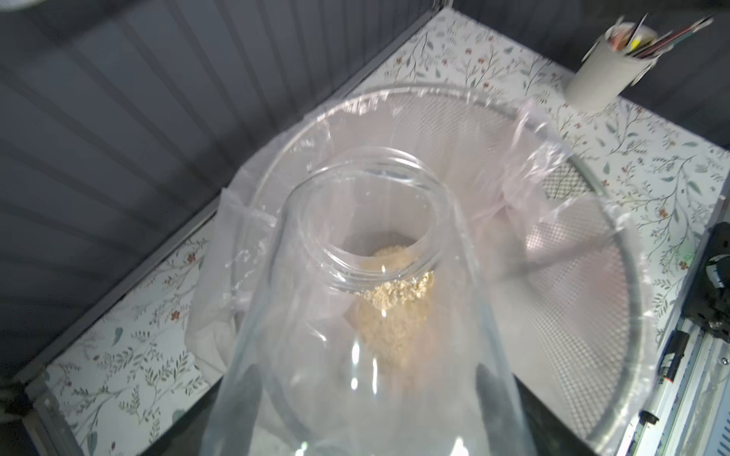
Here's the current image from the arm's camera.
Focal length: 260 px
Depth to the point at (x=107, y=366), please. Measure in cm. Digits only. 40.5
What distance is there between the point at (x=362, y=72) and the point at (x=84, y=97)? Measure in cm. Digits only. 50.0
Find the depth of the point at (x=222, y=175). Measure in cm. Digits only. 50.2
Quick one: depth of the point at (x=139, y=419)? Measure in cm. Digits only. 38.0
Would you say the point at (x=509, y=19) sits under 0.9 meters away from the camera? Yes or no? Yes.
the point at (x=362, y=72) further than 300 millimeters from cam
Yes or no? Yes.
